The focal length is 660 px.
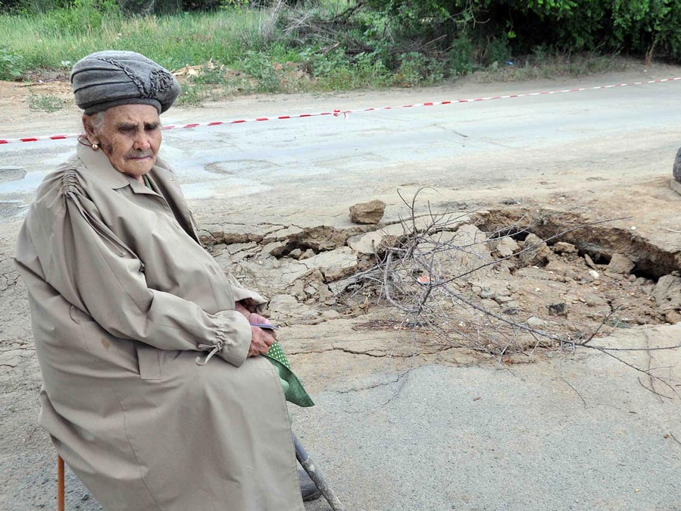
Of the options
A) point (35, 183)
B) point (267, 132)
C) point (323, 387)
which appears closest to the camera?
point (323, 387)

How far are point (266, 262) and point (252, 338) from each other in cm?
298

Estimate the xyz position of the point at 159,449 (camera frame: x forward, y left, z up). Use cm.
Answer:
(218, 60, -64)

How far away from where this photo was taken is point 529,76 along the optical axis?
51.1 ft

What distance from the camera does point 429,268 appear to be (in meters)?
4.10

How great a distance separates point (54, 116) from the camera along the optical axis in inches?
453

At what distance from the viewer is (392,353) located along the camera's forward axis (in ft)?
12.4

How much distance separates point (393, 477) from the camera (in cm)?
283

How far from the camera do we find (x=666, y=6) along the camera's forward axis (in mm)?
16506

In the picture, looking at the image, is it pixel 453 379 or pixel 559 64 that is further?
pixel 559 64

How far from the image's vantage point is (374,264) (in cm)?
517

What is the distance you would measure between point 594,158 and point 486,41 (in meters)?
9.50

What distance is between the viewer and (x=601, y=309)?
185 inches

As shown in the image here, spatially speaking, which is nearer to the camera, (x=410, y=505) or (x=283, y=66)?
(x=410, y=505)

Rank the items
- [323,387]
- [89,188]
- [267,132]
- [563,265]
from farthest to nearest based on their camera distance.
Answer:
[267,132] > [563,265] > [323,387] > [89,188]

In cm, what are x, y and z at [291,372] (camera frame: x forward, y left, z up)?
(248, 18, -44)

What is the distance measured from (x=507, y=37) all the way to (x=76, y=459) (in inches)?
648

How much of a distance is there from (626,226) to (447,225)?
152cm

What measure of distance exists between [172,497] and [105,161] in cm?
117

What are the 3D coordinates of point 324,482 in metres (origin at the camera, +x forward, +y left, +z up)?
(2.59, 0.06, -0.89)

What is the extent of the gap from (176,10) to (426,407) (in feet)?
96.9

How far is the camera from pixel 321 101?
42.4ft

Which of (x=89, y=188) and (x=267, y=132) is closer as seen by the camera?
(x=89, y=188)
